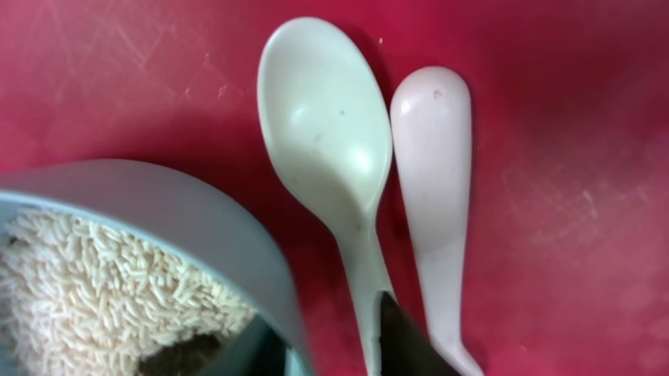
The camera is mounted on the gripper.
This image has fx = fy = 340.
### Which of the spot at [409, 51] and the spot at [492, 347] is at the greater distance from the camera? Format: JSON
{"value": "spot at [492, 347]"}

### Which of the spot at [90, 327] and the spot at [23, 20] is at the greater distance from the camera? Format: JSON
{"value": "spot at [90, 327]"}

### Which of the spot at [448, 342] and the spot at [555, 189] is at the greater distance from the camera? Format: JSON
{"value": "spot at [448, 342]"}

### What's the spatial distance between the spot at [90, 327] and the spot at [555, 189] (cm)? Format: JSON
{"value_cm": 15.3}

